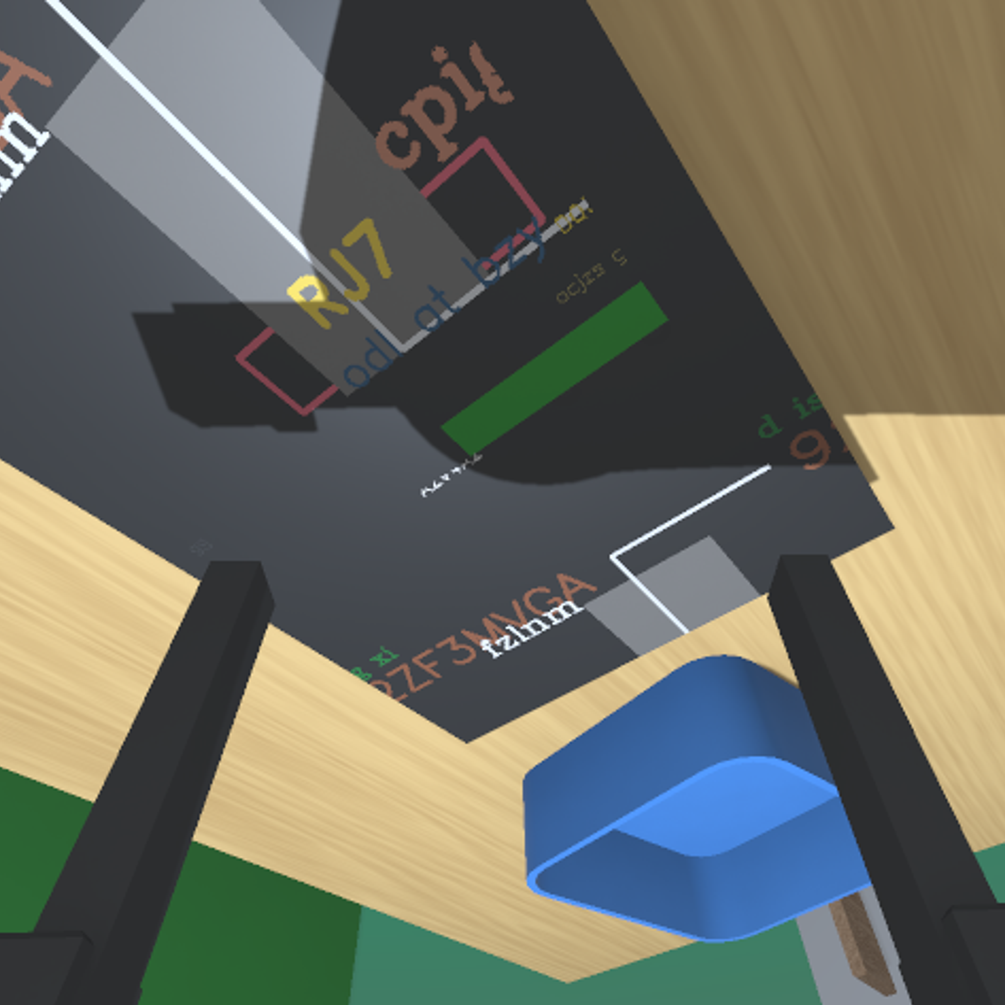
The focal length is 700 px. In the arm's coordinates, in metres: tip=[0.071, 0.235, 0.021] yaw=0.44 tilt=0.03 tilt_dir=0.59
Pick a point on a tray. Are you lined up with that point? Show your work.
Tray: at (708, 833)
Where the gripper would land: (515, 422)
Error right in the picture ≈ 0.098 m
Error up in the picture ≈ -0.269 m
Picture right, in the arm's axes = (cos(yaw), sin(yaw)) = (cos(0.44), sin(0.44)) = (0.905, 0.426)
Picture up, in the arm's axes = (-sin(yaw), cos(yaw)) = (-0.426, 0.905)
Move = error right · picture right + error up · picture up = 0.098 · (0.905, 0.426) + (-0.269) · (-0.426, 0.905) = (0.203, -0.202) m
Target = tip + move = (0.071, 0.235) + (0.203, -0.202) = (0.274, 0.033) m
Distance to move = √(0.203² + (-0.202)²) = 0.286 m
Lined up (within 0.02 m)? 0.286 ≥ 0.02, so no
